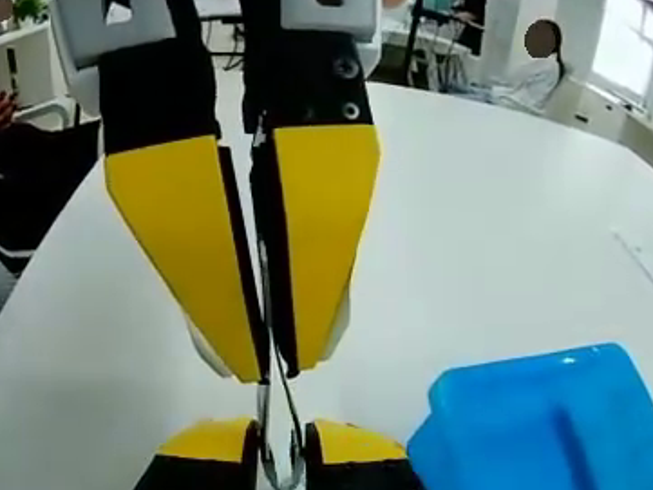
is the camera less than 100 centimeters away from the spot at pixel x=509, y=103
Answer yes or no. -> No.
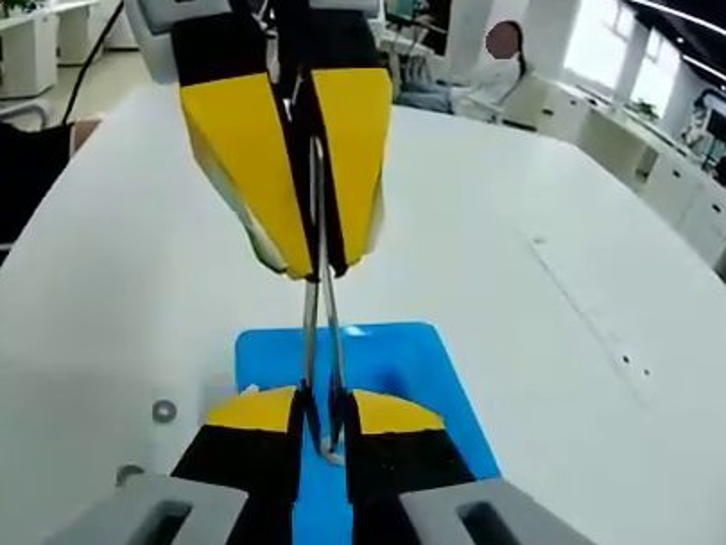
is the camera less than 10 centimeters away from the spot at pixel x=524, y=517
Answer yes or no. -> Yes.
